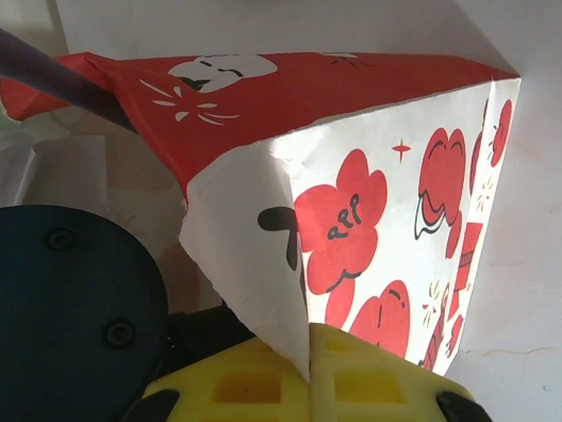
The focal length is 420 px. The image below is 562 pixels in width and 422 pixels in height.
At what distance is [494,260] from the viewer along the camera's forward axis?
0.287 m

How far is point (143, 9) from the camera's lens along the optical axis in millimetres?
484

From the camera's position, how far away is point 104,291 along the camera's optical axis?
0.092m

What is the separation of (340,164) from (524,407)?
12.07 inches

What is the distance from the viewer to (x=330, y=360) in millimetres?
74

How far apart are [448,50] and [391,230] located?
199 millimetres

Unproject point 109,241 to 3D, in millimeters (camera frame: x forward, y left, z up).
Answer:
(100, 40, -7)

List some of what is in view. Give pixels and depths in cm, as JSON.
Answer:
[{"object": "round black disc", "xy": [49, 312], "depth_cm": 8.7}]

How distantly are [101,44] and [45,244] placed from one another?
0.559 meters

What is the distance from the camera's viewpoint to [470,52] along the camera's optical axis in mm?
261

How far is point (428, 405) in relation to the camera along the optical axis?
60mm

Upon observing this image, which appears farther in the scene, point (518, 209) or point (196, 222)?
point (518, 209)

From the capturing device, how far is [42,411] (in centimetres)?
7.9

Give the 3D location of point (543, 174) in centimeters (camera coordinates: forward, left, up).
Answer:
(25.2, -16.5, 2.3)

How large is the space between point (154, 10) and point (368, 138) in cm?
45.3

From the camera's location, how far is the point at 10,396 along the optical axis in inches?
3.09

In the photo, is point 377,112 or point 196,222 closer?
point 196,222

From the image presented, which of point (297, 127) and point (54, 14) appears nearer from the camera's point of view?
point (297, 127)
